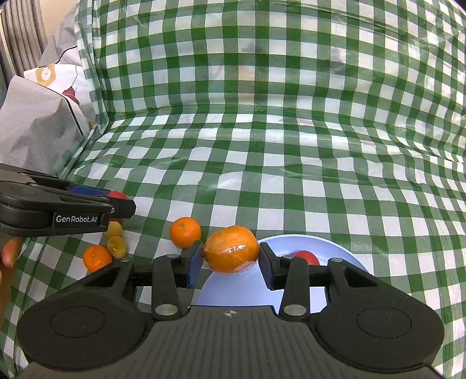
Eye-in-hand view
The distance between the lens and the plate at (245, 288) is 21.8 centimetres.
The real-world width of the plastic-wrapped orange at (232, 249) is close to 3.5 centimetres.
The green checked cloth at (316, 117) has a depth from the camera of 41.9 centimetres.
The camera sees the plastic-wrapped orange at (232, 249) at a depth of 13.1 centimetres.
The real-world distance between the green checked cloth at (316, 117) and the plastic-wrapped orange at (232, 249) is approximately 39.5 centimetres.
